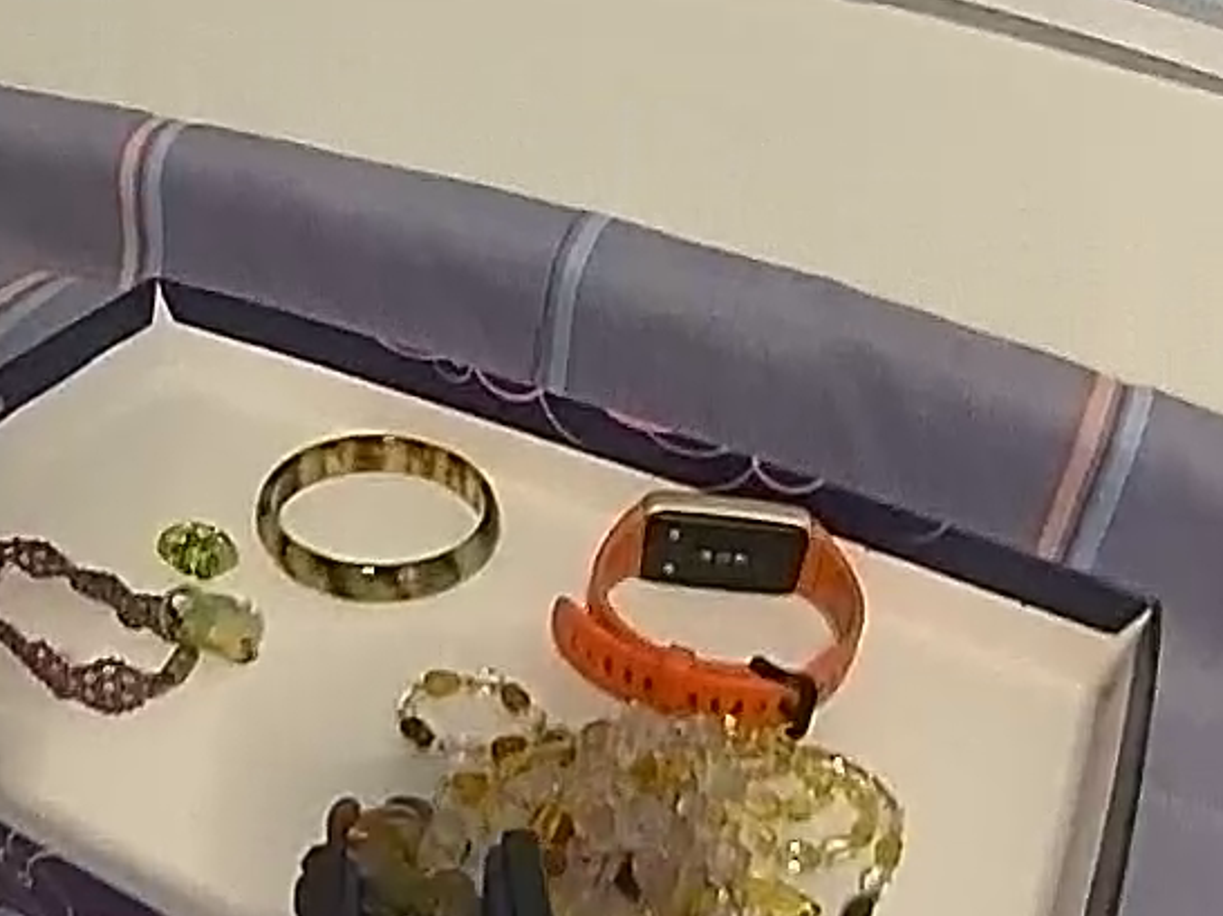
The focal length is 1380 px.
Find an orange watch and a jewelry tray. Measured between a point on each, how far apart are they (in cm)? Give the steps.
Orange watch: pixel (670, 540), depth ≈ 33.1 cm
Jewelry tray: pixel (160, 834), depth ≈ 27.5 cm
Difference across the image ≈ 13.0 cm
Depth difference = 33.1 - 27.5 = 5.6 cm
Total distance = sqrt(difference across the image^2 + depth difference^2) = sqrt(13.0^2 + 5.6^2) = 14.2 cm
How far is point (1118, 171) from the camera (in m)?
0.33
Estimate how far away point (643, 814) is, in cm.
27.4
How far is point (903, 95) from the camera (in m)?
0.35
